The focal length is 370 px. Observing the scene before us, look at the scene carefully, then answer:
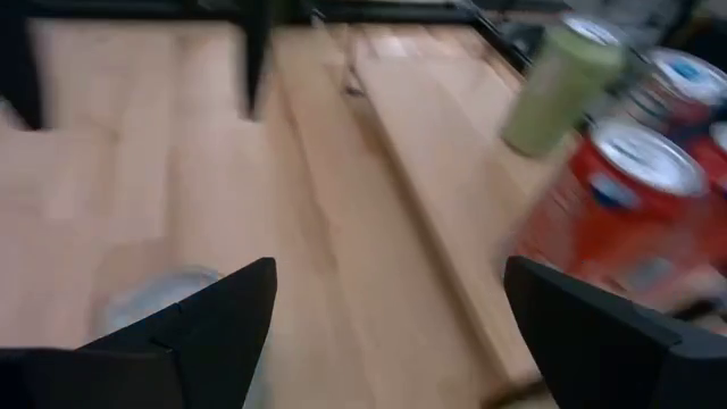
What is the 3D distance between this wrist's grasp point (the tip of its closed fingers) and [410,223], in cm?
25.5

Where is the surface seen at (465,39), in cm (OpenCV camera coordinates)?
(19.1, -31.0, 67.5)

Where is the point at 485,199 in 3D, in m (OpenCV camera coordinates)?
(0.112, -0.007, 0.333)

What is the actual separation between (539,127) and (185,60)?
449 millimetres

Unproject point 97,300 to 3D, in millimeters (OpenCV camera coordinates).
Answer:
(-195, 69, 268)

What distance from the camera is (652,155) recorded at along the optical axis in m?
0.20

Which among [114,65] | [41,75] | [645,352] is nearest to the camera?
[645,352]

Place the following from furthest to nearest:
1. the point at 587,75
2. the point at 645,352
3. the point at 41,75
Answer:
the point at 587,75 > the point at 41,75 > the point at 645,352

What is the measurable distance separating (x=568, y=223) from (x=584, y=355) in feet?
0.53

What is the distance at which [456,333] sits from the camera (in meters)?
0.29

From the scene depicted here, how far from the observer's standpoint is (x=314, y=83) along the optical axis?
1.644 feet

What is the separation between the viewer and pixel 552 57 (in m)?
0.32

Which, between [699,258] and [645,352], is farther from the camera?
[699,258]

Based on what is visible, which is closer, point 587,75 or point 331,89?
point 587,75

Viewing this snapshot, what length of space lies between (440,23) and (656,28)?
3.60 m

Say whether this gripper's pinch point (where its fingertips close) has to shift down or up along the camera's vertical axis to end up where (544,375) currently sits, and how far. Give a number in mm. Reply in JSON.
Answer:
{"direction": "down", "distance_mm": 22}

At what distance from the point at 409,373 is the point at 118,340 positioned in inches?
9.50

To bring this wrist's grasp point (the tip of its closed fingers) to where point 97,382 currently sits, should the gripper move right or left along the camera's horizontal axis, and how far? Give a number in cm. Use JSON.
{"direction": "left", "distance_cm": 4.3}

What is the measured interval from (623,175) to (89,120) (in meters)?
0.48

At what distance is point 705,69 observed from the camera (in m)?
0.26

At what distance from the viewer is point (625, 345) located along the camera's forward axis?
0.06m

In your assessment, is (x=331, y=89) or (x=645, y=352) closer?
(x=645, y=352)

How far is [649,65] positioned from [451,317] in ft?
0.78

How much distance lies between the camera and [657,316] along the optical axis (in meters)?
0.07

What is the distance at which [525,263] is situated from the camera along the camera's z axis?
99 mm

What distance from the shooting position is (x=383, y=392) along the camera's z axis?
0.26 metres

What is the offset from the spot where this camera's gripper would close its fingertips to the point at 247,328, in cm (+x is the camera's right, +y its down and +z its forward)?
(-3.7, 1.0, -2.4)
